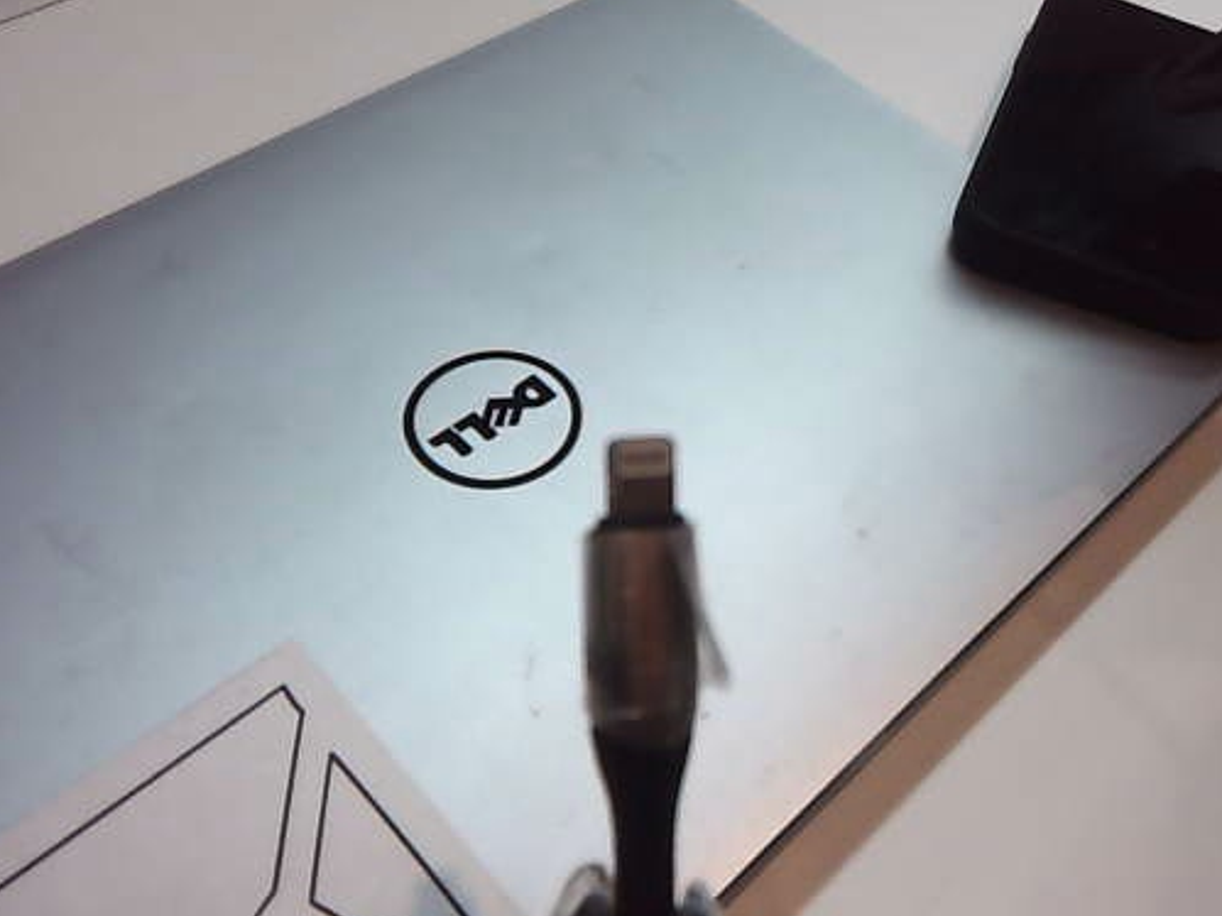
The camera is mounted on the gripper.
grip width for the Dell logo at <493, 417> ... 1.5 inches
